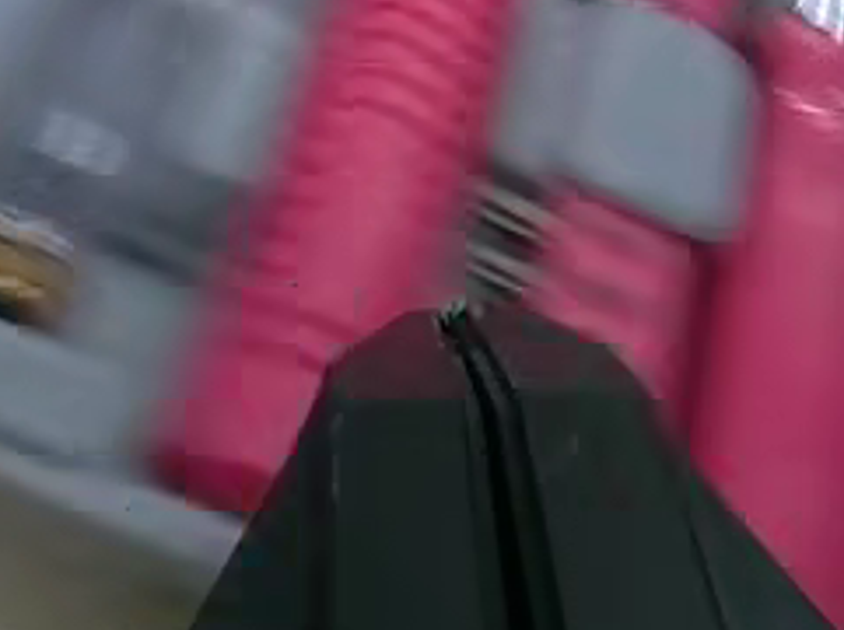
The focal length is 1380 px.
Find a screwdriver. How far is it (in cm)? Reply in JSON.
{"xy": [793, 362], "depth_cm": 14.3}
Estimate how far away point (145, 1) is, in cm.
13.8
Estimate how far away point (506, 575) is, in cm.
6.6
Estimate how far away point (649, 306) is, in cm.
14.4
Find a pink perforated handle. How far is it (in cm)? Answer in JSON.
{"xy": [358, 215], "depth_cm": 13.0}
